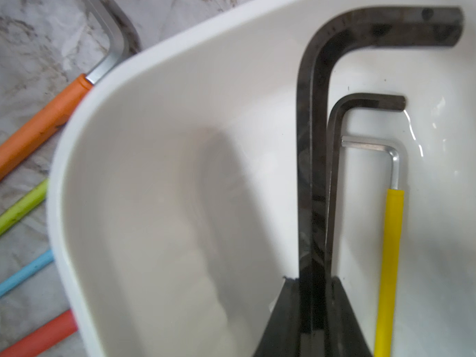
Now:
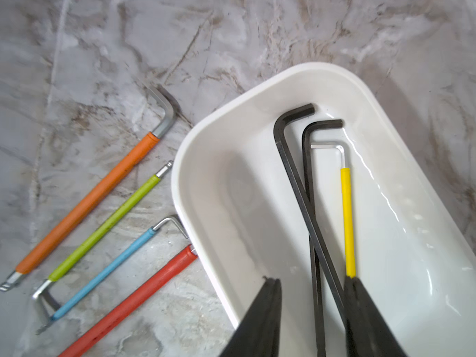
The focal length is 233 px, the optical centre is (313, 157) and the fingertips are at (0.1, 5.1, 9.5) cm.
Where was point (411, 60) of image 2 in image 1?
out of view
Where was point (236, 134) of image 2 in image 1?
[222, 97]
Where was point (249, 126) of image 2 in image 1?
[249, 86]
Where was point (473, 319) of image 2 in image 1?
out of view
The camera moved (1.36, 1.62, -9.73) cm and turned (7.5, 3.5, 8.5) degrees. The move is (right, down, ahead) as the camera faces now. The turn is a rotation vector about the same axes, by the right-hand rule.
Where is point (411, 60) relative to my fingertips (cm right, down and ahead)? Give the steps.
Match in image 1: out of view, so can't triangulate
Estimated depth ≈ 25.4 cm
Right of the camera ≈ 10.7 cm
Down from the camera ≈ -9.9 cm
From the fingertips = (right, down, depth) − fingertips = (10.7, -9.9, 25.4) − (0.1, 5.1, 9.5) = (10.6, -15.0, 15.9) cm
If I closed now, would that point be between the fingertips? no
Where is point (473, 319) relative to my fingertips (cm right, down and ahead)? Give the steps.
Match in image 1: out of view, so can't triangulate
Estimated depth ≈ 17.0 cm
Right of the camera ≈ 11.7 cm
Down from the camera ≈ 11.1 cm
From the fingertips = (right, down, depth) − fingertips = (11.7, 11.1, 17.0) − (0.1, 5.1, 9.5) = (11.6, 6.0, 7.5) cm
If I closed now, would that point be between the fingertips? no
